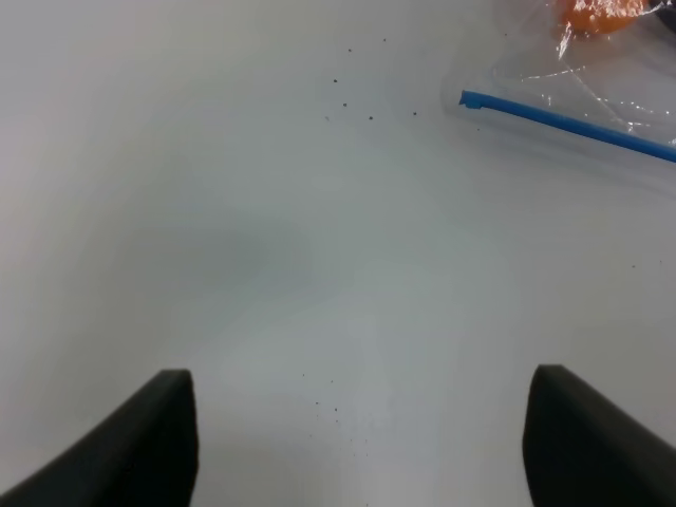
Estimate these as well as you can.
What depth would a depth sensor at the camera report for the surface at 326,399? Report lengths in millimetres. No need to be exact. Digits only.
361
Answer this for the image: the surface at 530,288 closer to the camera than the surface at 34,449?
no
Say how far the surface at 31,451 is from the surface at 34,449. Report lengths in millimetres. No need to be exact. Digits only.
2
Depth of the surface at 179,259 minus depth of the surface at 31,451? Report lengths in millimetres. No need to be exact. Digits only.
59
How far into the scene is the surface at 69,205, counting from the camera? Report lengths in millimetres. No need to be exact. Digits only.
418
